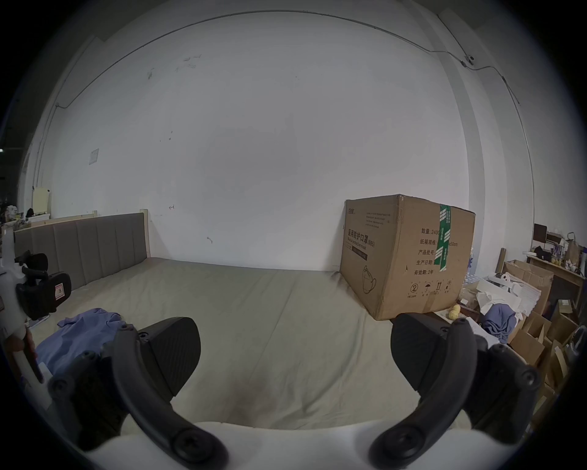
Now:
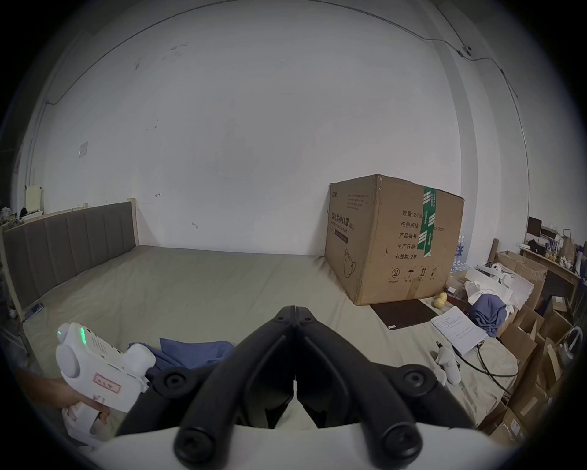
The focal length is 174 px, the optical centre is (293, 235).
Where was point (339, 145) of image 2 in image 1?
[354, 162]
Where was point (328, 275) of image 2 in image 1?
[346, 291]
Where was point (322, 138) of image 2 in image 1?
[338, 155]
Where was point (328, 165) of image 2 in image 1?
[343, 182]
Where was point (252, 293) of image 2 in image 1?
[274, 310]
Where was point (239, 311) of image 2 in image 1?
[264, 329]
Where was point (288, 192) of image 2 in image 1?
[305, 208]
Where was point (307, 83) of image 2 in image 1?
[322, 99]
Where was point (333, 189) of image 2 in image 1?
[349, 206]
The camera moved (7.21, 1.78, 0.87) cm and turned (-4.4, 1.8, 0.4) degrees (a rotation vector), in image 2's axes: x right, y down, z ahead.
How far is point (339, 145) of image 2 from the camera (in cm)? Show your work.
Match in image 1: (354, 162)
Lens distortion: too large to triangulate
Estimated depth: about 105.4 cm
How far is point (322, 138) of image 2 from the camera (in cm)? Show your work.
Match in image 1: (338, 155)
Lens distortion: too large to triangulate
Estimated depth: about 103.7 cm
